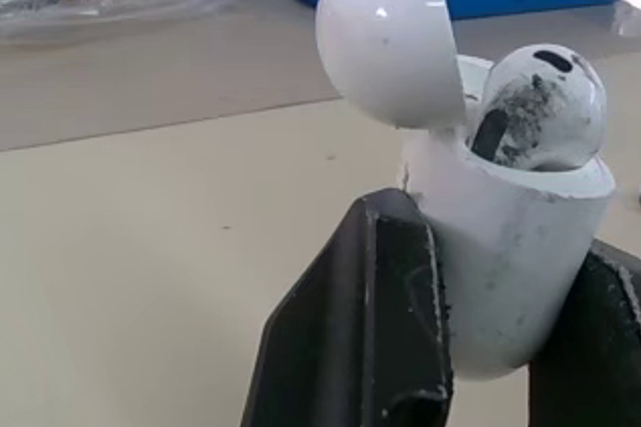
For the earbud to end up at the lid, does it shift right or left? Left
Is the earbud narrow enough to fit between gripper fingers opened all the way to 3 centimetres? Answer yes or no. Yes
